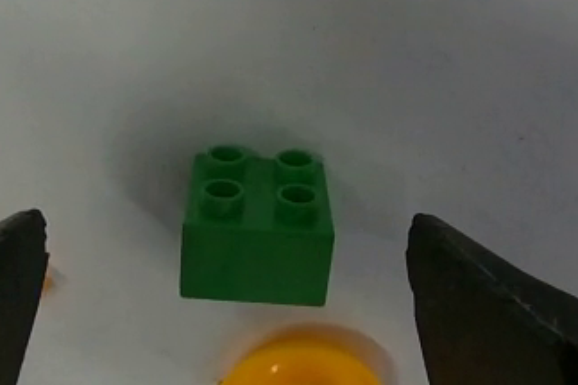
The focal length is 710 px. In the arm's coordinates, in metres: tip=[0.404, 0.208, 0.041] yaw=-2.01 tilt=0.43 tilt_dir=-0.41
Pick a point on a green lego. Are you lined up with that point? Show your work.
Green lego: pixel (262, 251)
Spot straight below the gripper: (223, 228)
Offset right in the picture ≈ 0.008 m
Offset up in the picture ≈ -0.003 m
Picture right, in the arm's axes = (cos(yaw), sin(yaw)) = (cos(-2.01), sin(-2.01)) = (-0.425, -0.905)
Picture up, in the arm's axes = (-sin(yaw), cos(yaw)) = (0.905, -0.425)
Move = offset right · picture right + offset up · picture up = 0.008 · (-0.425, -0.905) + (-0.003) · (0.905, -0.425) = (-0.006, -0.006) m
New position = tip + move = (0.404, 0.208) + (-0.006, -0.006) = (0.398, 0.202) m
Length of the move = √((-0.006)² + (-0.006)²) = 0.008 m
Lined up (within 0.02 m)? 0.008 < 0.02, so yes
